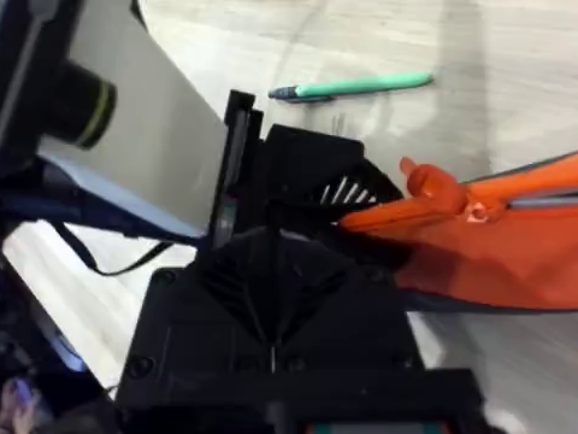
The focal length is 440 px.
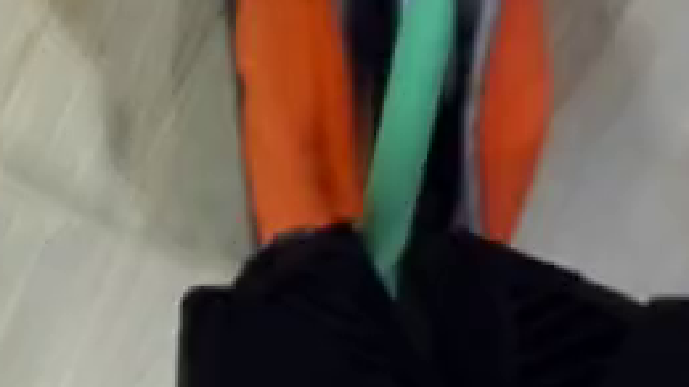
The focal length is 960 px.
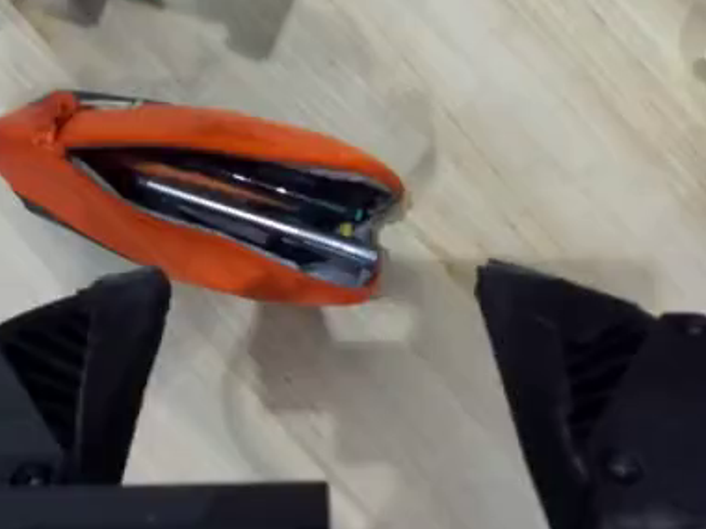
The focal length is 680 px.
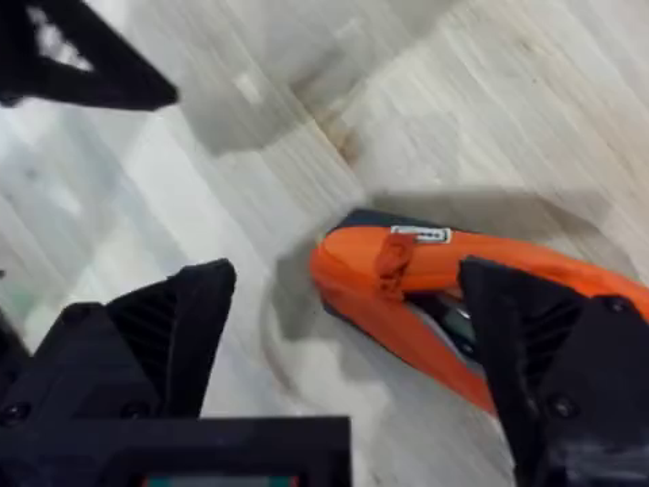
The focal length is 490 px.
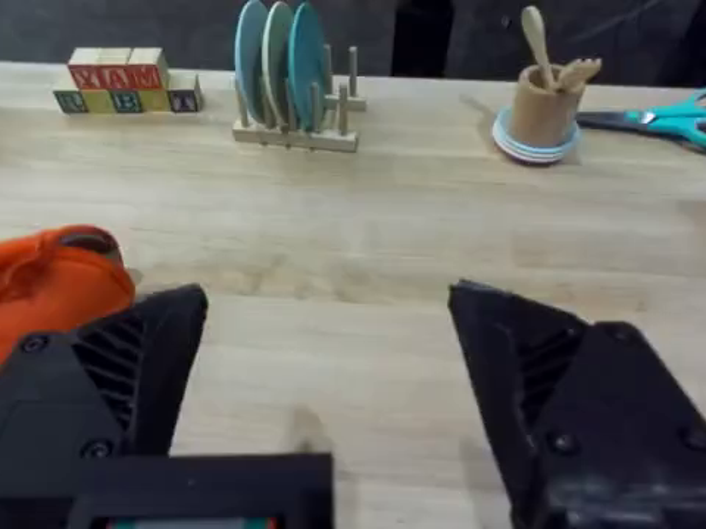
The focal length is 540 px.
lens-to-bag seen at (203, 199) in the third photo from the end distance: 0.37 meters
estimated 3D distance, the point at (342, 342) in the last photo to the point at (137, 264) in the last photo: 0.19 meters
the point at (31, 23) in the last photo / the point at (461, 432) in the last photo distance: 2.76 meters
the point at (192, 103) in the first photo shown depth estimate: 0.18 meters
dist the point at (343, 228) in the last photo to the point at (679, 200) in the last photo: 0.31 meters
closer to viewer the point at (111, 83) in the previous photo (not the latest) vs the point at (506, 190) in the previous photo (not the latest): the point at (111, 83) in the previous photo (not the latest)
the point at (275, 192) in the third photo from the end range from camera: 0.37 meters
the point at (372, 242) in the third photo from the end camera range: 0.39 meters
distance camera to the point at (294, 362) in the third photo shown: 0.41 meters
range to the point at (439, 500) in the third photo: 0.41 meters
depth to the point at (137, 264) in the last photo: 0.45 meters
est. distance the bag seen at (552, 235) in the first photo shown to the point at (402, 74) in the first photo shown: 0.16 meters
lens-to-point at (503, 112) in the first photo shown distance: 0.29 meters
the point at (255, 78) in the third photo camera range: 0.41 meters
